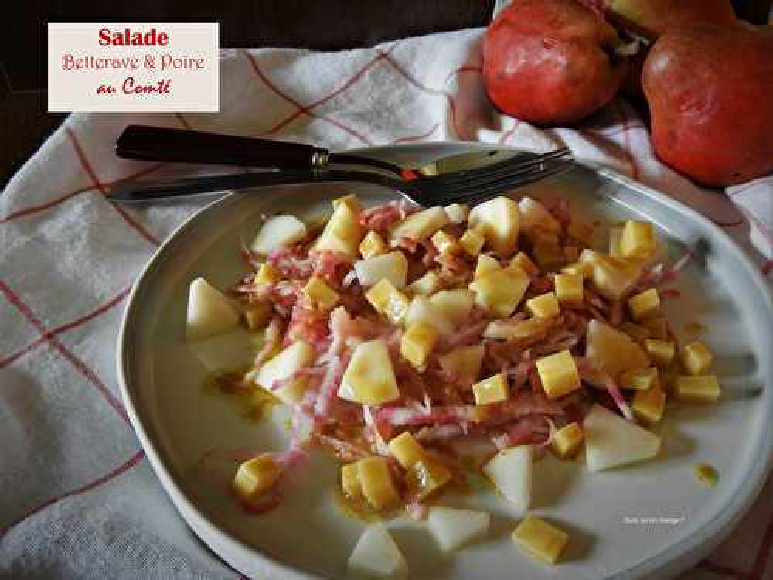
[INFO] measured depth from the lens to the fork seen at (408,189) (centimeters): 51
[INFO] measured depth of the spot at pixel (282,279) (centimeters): 47
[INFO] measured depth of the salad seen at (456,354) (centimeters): 43
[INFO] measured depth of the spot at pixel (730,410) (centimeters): 43
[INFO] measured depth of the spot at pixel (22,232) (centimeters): 50
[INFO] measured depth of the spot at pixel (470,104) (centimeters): 58
